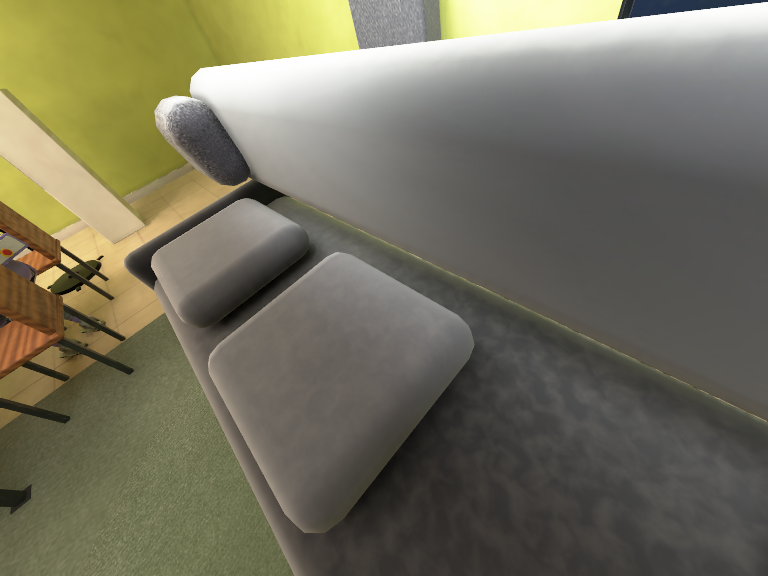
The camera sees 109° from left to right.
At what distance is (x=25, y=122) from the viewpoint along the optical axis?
223.2cm

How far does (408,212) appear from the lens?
65.1cm

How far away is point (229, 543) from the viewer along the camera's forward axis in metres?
1.01

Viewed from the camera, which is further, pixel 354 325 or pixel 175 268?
pixel 175 268

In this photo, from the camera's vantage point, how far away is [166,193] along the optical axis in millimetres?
3568

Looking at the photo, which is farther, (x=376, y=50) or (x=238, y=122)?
(x=238, y=122)

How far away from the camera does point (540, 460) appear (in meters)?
0.60

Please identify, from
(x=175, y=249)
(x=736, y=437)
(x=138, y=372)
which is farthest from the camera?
(x=138, y=372)

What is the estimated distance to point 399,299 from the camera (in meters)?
0.74

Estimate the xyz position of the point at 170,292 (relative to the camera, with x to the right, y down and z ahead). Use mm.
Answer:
(-803, 17, 1038)

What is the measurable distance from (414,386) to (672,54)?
23.26 inches

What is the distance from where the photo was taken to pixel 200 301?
978 mm

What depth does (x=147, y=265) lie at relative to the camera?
1393 mm

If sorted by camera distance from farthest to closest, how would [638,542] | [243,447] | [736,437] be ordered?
[243,447], [736,437], [638,542]

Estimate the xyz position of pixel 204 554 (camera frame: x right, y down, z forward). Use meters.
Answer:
(-0.652, 0.969, 1.003)

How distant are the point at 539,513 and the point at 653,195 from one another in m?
0.60

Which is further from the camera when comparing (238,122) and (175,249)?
(175,249)

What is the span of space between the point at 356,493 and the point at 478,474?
27.2cm

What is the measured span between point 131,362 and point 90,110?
332.0cm

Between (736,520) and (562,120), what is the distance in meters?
0.75

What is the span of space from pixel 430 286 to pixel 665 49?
75.5cm

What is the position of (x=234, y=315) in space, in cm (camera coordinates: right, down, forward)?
(-60.7, 11.2, 111.9)

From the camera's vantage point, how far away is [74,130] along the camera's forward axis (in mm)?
3092
